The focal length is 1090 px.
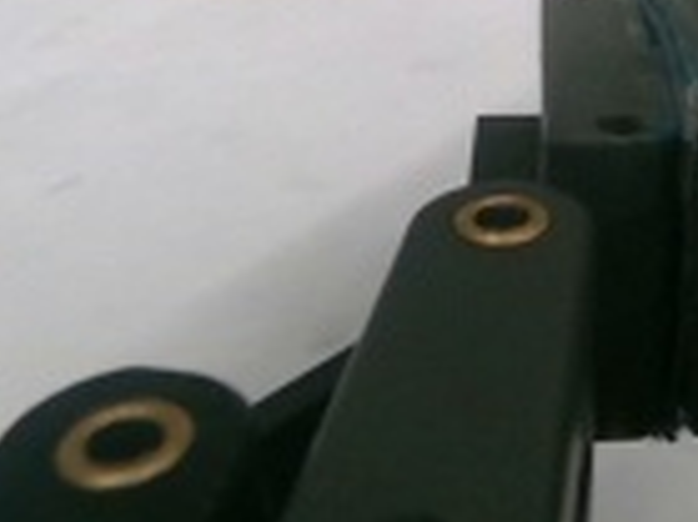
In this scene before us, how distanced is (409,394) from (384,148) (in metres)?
0.078

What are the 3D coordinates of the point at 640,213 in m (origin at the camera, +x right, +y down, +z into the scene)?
(0.023, -0.004, 0.084)

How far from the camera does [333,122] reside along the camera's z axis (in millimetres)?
141

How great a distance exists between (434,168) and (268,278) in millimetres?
24

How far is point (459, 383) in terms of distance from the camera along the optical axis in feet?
0.211

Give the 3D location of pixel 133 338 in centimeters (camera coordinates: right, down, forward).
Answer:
(-2.3, 0.8, 12.9)

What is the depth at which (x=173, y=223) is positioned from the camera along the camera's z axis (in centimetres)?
13.5

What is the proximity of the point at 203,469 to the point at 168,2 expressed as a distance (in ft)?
0.327

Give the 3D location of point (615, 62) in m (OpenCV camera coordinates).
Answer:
(0.023, -0.017, 0.094)

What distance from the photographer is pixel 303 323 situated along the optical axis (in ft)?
0.422

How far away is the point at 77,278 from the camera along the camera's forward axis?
13.3cm

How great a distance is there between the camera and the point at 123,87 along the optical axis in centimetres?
14.5

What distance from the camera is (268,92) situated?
0.470 feet

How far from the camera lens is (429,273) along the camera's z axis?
0.244 feet

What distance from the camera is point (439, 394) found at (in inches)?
2.52

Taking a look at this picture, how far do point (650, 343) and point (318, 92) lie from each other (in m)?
0.069

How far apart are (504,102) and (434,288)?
7.4 centimetres
